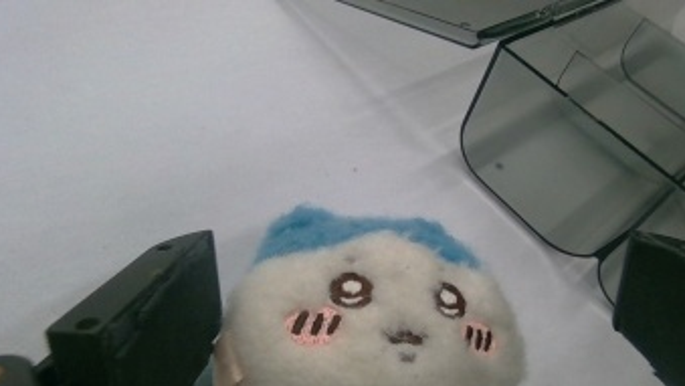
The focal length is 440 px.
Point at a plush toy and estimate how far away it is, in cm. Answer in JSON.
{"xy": [372, 350], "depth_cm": 8.0}
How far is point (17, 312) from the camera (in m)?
0.100
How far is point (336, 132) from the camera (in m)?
0.153
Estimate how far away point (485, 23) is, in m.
0.134
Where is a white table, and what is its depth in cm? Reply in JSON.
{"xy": [95, 122], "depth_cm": 13.4}
